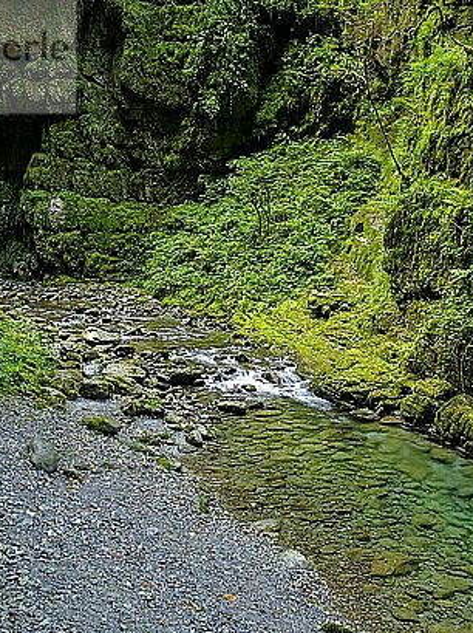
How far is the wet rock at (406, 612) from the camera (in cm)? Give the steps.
Edges: (394, 610), (423, 610)
Real span ≈ 28.9 cm
Apparent span = 423 - 394 = 29 px
Focal length ≈ 660 px
Depth = focal length × real span / apparent span = 660 × 28.9 / 29 = 657.7 cm
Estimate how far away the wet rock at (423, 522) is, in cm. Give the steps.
Edges: (412, 518), (438, 523)
Real span ≈ 34.2 cm
Apparent span = √((438 - 412)² + (523 - 518)²) = 26 px
Depth = focal length × real span / apparent span = 660 × 34.2 / 26 = 868.2 cm
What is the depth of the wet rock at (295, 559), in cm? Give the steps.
Edges: (280, 559), (306, 559)
Real span ≈ 29.4 cm
Apparent span = 306 - 280 = 26 px
Depth = focal length × real span / apparent span = 660 × 29.4 / 26 = 746.3 cm
